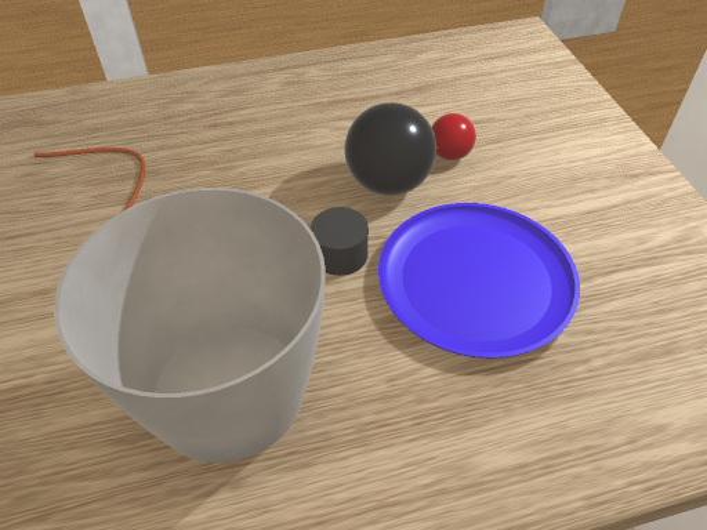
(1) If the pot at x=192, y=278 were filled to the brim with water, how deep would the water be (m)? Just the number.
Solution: 0.112
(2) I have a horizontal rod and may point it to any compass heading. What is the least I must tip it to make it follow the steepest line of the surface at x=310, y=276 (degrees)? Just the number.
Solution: 82
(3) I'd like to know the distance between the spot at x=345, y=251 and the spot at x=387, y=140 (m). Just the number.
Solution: 0.090
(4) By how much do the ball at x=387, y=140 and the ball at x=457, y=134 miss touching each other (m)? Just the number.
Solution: 0.012
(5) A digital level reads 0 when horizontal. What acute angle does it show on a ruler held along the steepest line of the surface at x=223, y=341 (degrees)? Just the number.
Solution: 0
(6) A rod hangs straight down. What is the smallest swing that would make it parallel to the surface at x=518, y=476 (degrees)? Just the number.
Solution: 90
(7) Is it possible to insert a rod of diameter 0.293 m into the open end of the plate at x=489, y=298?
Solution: nope
